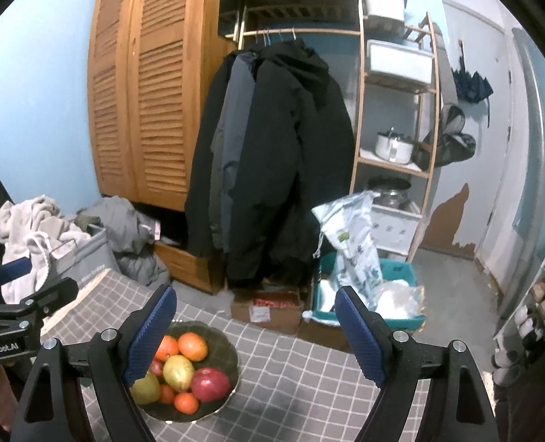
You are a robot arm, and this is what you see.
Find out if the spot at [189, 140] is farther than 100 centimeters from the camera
Nope.
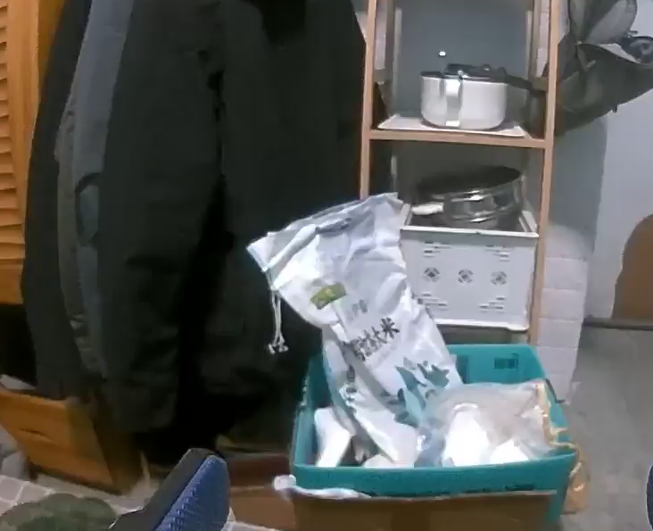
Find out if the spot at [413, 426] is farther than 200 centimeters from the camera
Nope.
